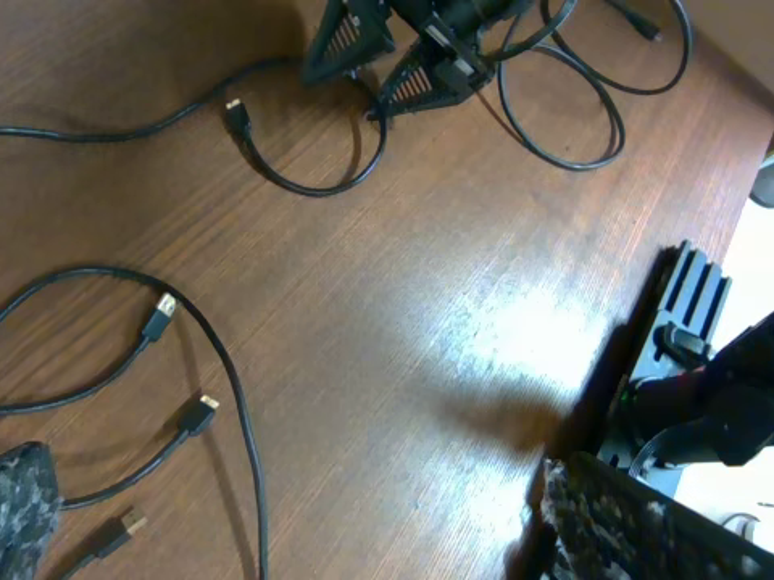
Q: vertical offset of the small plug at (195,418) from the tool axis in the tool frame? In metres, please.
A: 0.15 m down
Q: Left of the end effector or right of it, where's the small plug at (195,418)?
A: left
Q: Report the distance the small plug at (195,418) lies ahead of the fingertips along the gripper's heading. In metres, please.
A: ~0.20 m
